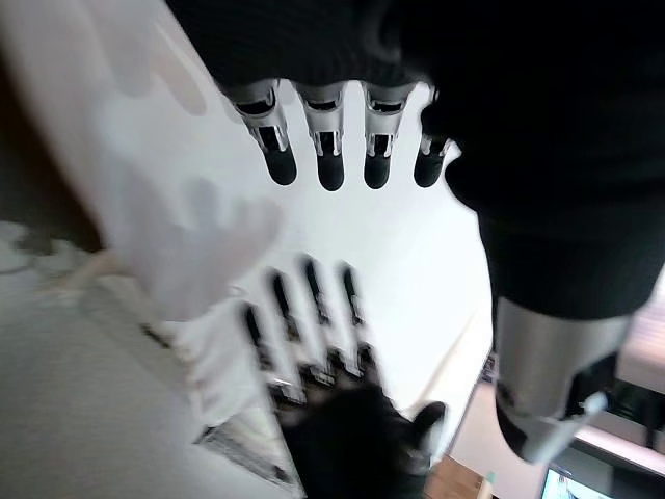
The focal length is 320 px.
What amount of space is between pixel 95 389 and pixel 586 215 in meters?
0.28

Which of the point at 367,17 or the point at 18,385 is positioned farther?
the point at 18,385

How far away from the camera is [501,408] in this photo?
12.4 centimetres

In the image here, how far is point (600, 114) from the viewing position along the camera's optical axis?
0.06 m

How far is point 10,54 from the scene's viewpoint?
16.0 centimetres

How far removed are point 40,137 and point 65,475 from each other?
0.21 metres

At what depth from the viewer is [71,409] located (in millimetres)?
208

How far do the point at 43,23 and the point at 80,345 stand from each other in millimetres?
182

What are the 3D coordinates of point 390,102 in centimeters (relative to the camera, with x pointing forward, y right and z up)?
(14.1, 2.2, 7.2)

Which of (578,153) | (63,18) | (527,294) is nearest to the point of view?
(578,153)

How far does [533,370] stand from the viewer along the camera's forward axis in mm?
103

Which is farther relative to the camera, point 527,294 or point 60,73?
point 60,73

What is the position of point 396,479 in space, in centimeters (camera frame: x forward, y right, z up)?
(19.1, 3.3, -12.4)

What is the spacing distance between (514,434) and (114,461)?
0.26 meters

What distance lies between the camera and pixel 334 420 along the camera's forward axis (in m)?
0.21

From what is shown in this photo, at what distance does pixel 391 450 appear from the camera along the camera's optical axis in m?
0.20

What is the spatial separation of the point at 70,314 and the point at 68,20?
0.17 metres

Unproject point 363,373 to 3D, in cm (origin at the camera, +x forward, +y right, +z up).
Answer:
(22.7, 1.6, -7.4)

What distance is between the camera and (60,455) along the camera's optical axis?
8.11 inches

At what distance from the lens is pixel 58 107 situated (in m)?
0.18

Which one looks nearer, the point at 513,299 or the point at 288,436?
the point at 513,299

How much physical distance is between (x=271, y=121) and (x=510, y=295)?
0.12 metres

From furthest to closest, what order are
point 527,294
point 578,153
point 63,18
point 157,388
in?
point 157,388 > point 63,18 > point 527,294 > point 578,153
